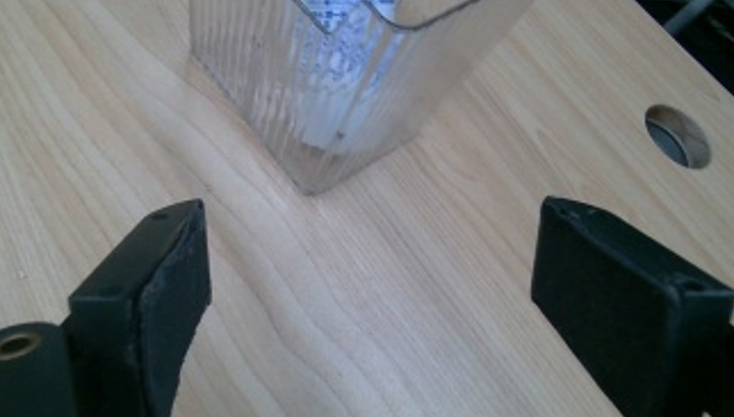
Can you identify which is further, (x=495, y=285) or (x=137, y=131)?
(x=495, y=285)

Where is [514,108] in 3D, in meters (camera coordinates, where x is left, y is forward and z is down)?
(-0.083, 0.289, -0.058)

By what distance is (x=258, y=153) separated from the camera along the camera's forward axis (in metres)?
0.220

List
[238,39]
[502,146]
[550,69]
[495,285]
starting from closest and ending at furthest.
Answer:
1. [238,39]
2. [495,285]
3. [502,146]
4. [550,69]

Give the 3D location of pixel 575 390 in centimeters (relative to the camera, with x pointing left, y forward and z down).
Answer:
(-8.9, 22.1, 7.8)

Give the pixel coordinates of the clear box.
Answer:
(349, 46)

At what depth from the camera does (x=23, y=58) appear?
0.202m

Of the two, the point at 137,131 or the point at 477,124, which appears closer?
the point at 137,131

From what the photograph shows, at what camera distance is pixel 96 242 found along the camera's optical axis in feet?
0.589

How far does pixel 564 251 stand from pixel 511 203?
0.553 ft

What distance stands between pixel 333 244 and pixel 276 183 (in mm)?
37

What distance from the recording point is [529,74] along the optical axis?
30.7 cm

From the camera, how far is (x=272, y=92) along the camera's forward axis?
0.629ft

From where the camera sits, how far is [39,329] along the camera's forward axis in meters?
0.063

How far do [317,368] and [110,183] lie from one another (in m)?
0.109

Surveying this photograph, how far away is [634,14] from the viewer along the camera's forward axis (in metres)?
0.384

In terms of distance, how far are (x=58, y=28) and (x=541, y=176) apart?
249mm

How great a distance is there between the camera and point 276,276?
0.197m
